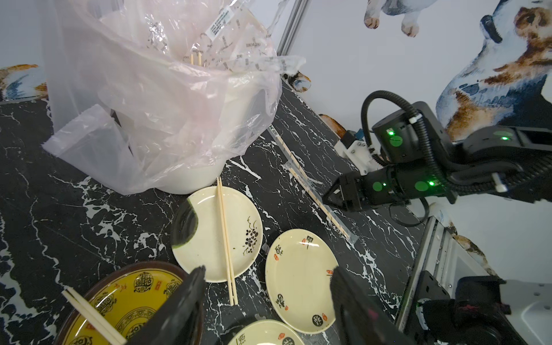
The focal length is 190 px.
<question>How much reach is still needed along the approach axis to get level with the cream plate near (302,262)? Give it in centimeters.</question>
<answer>About 18.2 cm.</answer>
<question>What's the range from the camera to the yellow plate near (129,295)? Give it in centimeters.</question>
<answer>About 24.9 cm.</answer>
<question>How far is the stick near (219,183) in front of your fingers, counting only the direction they point? Give it in centimeters.</question>
<answer>About 24.6 cm.</answer>
